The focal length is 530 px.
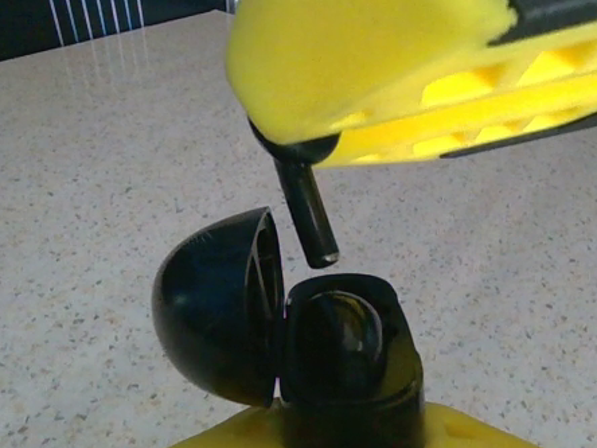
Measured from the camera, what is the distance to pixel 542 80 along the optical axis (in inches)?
2.64

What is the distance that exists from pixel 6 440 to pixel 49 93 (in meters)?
0.358

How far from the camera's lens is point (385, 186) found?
370 mm

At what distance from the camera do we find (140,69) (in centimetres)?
54.8

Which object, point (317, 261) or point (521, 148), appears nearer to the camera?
point (317, 261)

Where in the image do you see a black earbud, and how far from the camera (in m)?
(309,211), 0.085 m

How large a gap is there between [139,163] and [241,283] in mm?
341

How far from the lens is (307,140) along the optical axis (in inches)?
3.01

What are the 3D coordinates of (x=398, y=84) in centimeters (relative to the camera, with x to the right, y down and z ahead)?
(1.1, -1.6, 5.9)

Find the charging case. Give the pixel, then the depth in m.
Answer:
[343, 380], 0.065 m

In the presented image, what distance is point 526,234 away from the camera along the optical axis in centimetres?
32.5

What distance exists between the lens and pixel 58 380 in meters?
0.229

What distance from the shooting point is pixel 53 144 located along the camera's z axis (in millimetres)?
407

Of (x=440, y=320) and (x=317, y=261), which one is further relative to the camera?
(x=440, y=320)

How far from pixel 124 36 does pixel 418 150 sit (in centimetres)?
61.0

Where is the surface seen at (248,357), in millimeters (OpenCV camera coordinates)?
(-6, 16, 63)

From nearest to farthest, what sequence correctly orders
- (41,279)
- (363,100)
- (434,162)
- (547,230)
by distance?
(363,100) < (41,279) < (547,230) < (434,162)

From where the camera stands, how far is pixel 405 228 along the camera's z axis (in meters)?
0.328
